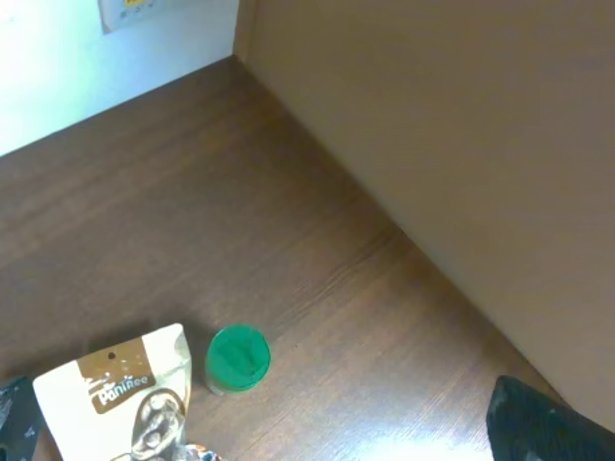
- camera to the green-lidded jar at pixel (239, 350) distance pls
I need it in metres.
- about 0.453 metres
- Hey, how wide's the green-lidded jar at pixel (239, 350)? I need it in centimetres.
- about 6.5 centimetres
